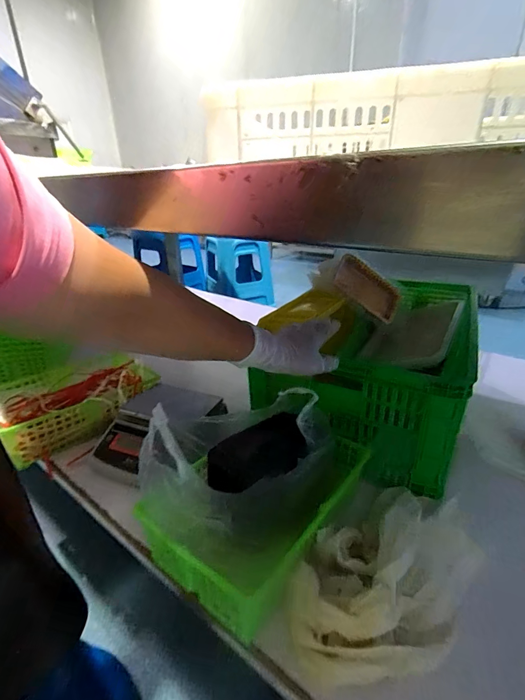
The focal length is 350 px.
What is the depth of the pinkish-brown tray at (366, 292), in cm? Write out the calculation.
Endpoints: (336, 266), (396, 308)
True span ≈ 18.1 cm
Span in the image = √((396 - 336)² + (308 - 266)²) = 73 px
Depth = focal length × true span / span in the image = 350 × 18.1 / 73 = 86.8 cm
